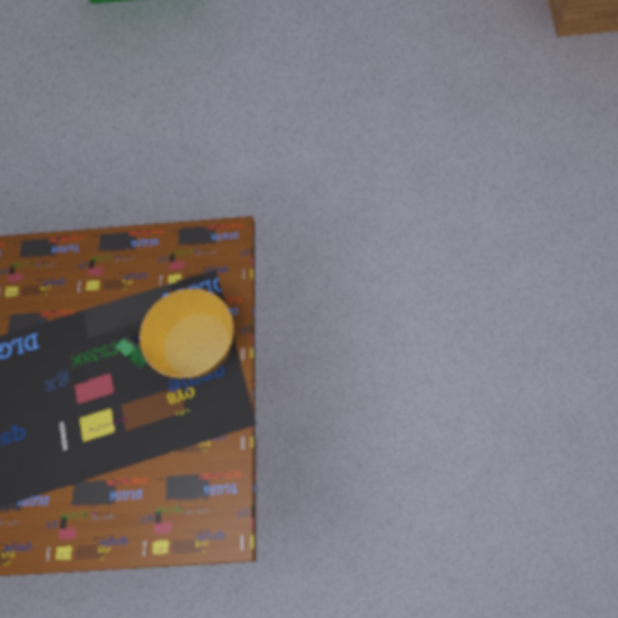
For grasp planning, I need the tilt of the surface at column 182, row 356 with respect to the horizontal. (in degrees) 0 degrees
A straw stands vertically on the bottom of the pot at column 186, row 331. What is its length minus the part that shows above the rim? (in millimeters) 65 millimeters
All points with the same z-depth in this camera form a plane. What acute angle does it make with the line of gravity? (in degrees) 67 degrees
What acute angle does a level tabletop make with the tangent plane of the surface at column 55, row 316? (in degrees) 1 degree
